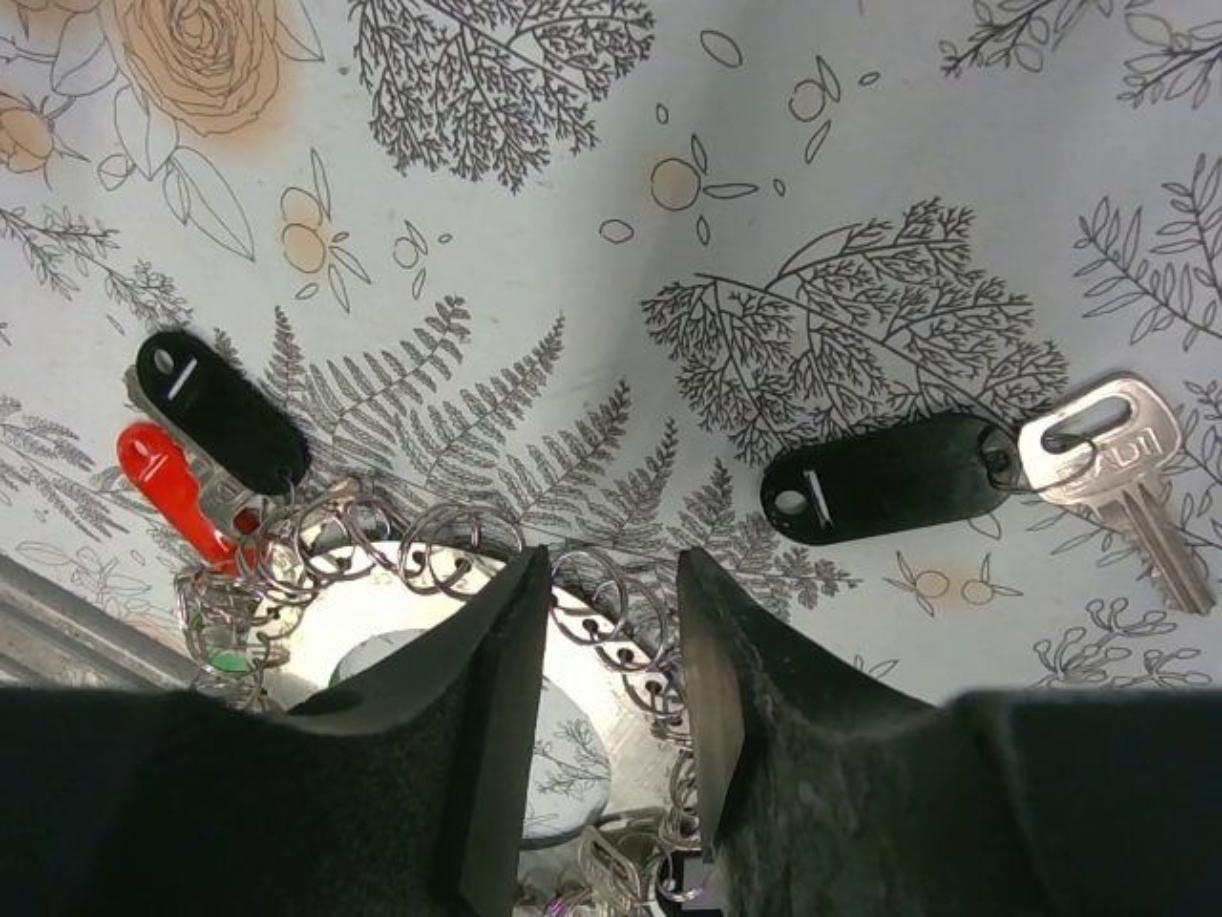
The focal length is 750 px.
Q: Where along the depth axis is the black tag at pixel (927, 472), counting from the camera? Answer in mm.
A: 142 mm
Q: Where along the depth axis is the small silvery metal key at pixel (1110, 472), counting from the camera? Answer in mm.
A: 135 mm
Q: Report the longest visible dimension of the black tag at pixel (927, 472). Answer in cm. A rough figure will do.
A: 5 cm
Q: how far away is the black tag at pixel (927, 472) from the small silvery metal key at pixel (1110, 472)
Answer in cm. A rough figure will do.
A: 3 cm
